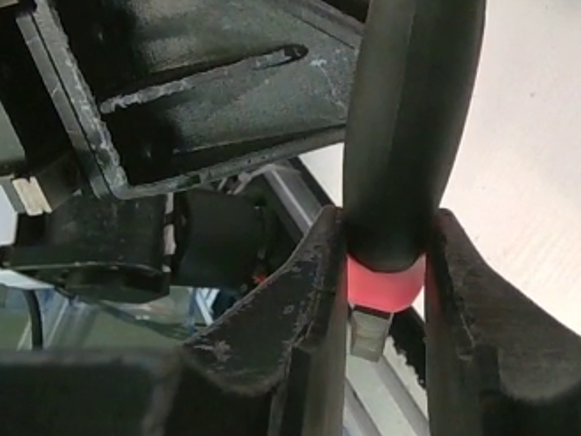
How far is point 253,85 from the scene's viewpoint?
16.3 cm

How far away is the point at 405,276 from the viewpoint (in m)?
0.142

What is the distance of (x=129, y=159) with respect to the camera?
0.555 feet

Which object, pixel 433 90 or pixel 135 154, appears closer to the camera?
pixel 433 90

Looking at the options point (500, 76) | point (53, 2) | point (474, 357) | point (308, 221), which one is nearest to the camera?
point (474, 357)

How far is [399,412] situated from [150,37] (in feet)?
0.831

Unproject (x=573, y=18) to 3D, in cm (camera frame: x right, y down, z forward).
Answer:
(12.8, -9.1, 29.3)

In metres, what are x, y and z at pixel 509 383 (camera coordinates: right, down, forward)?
(0.020, 0.015, 0.062)

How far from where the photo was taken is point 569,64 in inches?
11.50

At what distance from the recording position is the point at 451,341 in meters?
0.081

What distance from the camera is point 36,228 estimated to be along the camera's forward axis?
385mm

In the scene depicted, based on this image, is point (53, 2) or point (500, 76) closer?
point (53, 2)

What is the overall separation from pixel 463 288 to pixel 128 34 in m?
0.106

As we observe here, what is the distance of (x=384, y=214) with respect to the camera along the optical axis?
117 mm

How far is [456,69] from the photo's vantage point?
0.094 metres

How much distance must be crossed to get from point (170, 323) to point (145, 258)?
0.620ft

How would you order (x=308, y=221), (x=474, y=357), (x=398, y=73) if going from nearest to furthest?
1. (x=474, y=357)
2. (x=398, y=73)
3. (x=308, y=221)

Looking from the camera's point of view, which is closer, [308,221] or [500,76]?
[500,76]

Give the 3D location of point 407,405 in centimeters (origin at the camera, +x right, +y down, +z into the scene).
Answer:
(5.9, 9.3, 35.3)

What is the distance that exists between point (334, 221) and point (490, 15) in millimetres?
246

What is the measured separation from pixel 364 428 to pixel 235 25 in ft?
0.900

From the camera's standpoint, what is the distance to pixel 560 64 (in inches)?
11.65

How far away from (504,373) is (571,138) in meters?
0.249
